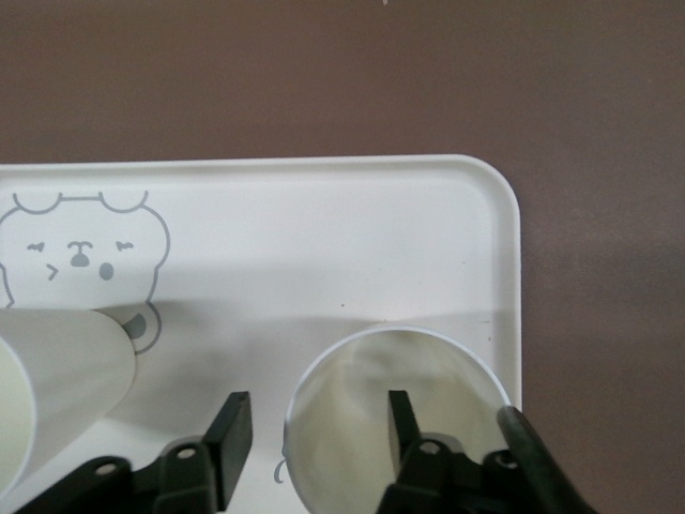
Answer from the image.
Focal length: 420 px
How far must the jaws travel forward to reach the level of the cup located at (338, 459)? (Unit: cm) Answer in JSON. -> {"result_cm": 0.8}
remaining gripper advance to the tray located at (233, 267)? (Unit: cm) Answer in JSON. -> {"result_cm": 6.8}
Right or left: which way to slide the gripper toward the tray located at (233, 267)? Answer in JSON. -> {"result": "left"}
